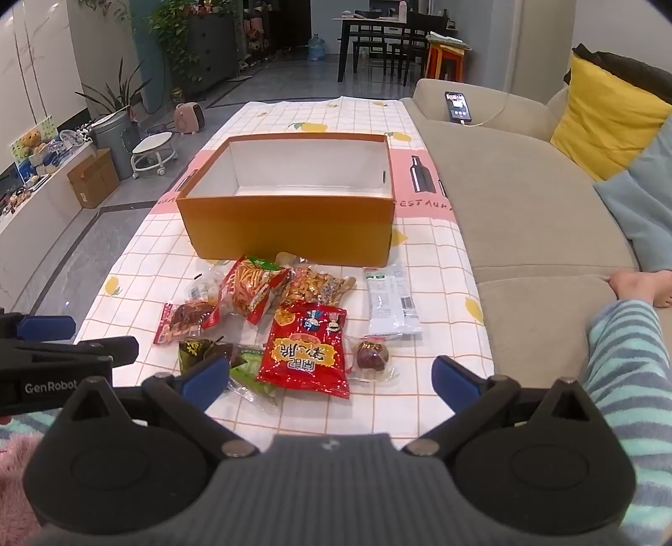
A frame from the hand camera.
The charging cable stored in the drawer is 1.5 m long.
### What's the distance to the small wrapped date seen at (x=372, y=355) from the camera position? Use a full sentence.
The small wrapped date seen at (x=372, y=355) appears at a camera distance of 32.3 centimetres.

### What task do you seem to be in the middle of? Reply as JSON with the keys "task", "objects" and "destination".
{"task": "packing snacks into a box", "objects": "packaged snacks", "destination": "open box"}

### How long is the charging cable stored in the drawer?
1.5 m

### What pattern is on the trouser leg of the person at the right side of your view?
It has blue-green and grey stripes.

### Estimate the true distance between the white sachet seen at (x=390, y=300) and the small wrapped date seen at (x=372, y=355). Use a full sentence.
Between the white sachet seen at (x=390, y=300) and the small wrapped date seen at (x=372, y=355), the distance is 8.5 centimetres.

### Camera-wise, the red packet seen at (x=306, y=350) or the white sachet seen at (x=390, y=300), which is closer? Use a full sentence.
Between the red packet seen at (x=306, y=350) and the white sachet seen at (x=390, y=300), the lens is nearest to the red packet.

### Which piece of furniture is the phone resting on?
The armrest of the sofa.

